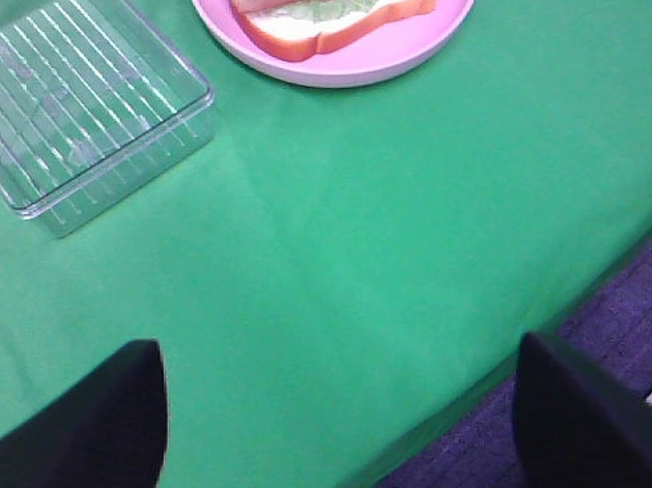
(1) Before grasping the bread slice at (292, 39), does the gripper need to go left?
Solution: yes
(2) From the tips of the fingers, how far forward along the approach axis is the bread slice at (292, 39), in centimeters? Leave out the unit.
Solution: 36.2
